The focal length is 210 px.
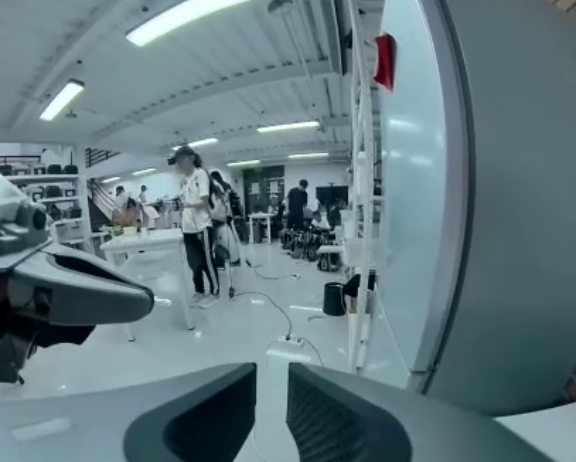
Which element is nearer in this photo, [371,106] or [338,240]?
[371,106]

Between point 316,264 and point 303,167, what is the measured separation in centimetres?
204.8

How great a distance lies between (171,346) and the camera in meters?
1.287

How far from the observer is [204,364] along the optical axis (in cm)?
114.4

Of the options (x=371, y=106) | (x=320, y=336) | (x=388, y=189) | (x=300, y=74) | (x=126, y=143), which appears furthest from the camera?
(x=126, y=143)

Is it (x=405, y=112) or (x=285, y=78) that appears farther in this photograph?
(x=285, y=78)

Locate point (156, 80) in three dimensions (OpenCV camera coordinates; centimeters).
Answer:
(-180.7, -220.7, 245.3)

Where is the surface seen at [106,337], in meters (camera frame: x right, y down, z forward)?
(-1.486, 0.838, 1.269)

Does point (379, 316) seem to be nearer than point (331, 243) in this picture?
Yes

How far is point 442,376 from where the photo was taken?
320mm

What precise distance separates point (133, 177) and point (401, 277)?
4.968m

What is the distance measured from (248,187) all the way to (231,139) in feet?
3.491

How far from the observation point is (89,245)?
3.421 meters

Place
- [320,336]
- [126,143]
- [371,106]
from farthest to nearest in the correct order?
[126,143] → [320,336] → [371,106]

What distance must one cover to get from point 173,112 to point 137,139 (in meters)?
1.208

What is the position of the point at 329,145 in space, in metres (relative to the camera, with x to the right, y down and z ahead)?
(0.822, -1.719, 4.188)

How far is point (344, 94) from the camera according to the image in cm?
338.2

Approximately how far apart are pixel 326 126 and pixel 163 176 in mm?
3337

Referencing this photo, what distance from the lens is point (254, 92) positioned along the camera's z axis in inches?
125.74

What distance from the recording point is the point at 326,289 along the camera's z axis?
1.859 m

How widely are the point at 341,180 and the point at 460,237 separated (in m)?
4.253

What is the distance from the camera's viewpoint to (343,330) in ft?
5.110

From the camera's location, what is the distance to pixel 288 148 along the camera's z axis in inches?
165.89
